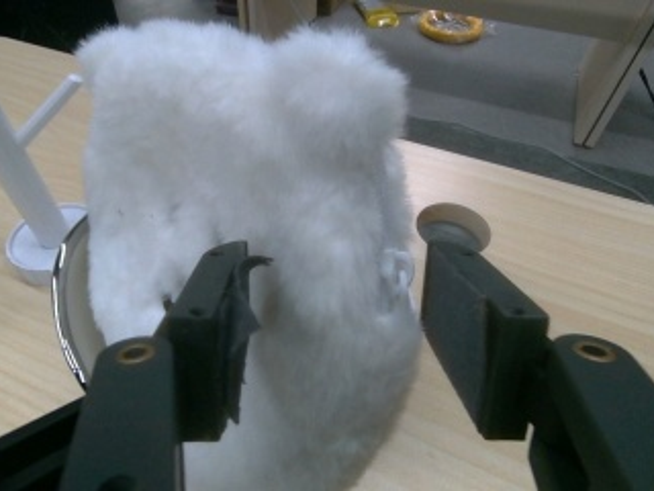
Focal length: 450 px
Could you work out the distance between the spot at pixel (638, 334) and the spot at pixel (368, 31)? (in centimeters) 198
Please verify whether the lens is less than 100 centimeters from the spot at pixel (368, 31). no
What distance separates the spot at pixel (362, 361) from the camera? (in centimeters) 11
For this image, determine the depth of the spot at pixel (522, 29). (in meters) 2.05
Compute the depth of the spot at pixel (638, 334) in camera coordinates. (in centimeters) 27
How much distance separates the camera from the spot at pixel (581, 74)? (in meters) 1.72
